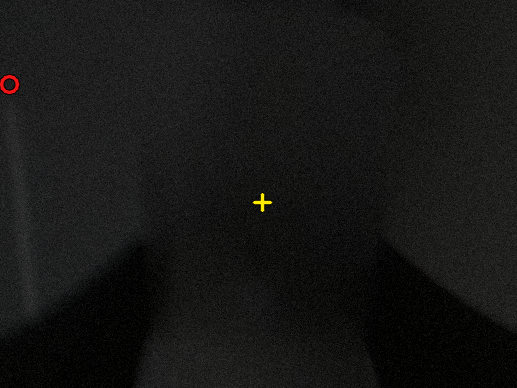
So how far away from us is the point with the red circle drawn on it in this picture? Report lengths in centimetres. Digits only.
20.3

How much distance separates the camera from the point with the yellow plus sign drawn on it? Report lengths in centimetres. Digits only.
10.0

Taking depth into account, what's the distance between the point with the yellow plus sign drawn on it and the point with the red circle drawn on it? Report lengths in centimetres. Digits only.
17.4

